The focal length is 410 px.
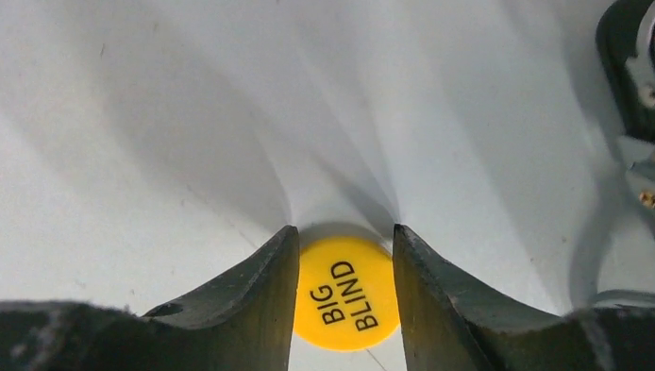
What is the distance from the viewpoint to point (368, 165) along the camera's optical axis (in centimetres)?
14.0

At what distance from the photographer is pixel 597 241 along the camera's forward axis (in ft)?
0.47

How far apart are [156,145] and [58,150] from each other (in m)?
0.04

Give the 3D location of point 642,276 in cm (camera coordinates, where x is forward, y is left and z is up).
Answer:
(14.8, -12.1, -3.5)

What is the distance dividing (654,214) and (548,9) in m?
0.08

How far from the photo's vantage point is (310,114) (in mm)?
135

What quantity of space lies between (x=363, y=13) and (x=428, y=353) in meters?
0.10

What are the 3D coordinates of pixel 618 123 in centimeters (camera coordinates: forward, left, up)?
(13.0, -9.7, 2.1)

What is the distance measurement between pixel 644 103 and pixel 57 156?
18.4 centimetres

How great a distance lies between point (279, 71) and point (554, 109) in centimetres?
9.0

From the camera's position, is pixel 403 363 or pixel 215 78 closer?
pixel 215 78

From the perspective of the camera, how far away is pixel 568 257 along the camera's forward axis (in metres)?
0.15

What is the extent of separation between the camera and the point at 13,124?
142mm

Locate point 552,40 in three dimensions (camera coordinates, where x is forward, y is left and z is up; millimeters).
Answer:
(122, -70, 45)

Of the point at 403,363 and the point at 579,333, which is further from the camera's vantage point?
the point at 403,363

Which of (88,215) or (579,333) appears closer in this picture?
(579,333)

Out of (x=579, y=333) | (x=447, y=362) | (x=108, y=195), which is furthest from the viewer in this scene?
(x=108, y=195)

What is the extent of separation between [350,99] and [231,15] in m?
0.04

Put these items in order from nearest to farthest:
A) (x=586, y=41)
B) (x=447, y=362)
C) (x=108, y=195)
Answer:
1. (x=447, y=362)
2. (x=586, y=41)
3. (x=108, y=195)

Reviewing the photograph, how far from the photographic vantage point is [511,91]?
0.420ft

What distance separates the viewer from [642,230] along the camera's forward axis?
0.14 m

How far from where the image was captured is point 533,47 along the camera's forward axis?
0.404ft

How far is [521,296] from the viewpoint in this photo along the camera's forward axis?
0.15m
